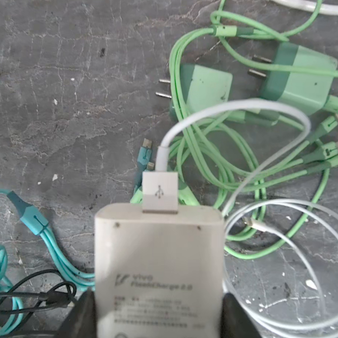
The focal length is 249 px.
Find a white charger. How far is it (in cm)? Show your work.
Pixel: (158, 247)
Endpoints: (94, 269), (223, 269)
Apparent size = 223 - 94 = 129 px
Real size: about 4.3 cm
Distance from the camera = focal length * real size / apparent size = 249 * 4.3 / 129 = 8.3 cm
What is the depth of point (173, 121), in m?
0.227
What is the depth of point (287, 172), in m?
0.207
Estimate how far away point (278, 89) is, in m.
0.193
